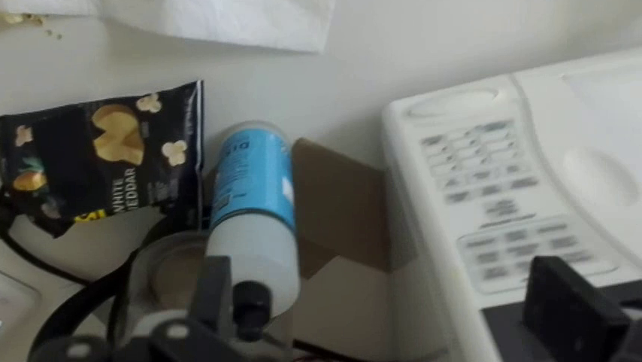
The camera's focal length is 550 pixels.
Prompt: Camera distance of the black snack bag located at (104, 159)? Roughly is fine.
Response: The camera is 43cm from the black snack bag located at (104, 159).

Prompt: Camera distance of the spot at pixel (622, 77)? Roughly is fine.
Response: The camera is 42cm from the spot at pixel (622, 77).

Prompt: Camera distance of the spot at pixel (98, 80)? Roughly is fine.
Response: The camera is 44cm from the spot at pixel (98, 80).

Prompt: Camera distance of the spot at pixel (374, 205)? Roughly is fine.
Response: The camera is 53cm from the spot at pixel (374, 205).

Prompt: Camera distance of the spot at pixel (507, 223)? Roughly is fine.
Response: The camera is 32cm from the spot at pixel (507, 223).

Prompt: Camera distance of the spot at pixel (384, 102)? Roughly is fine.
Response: The camera is 47cm from the spot at pixel (384, 102).

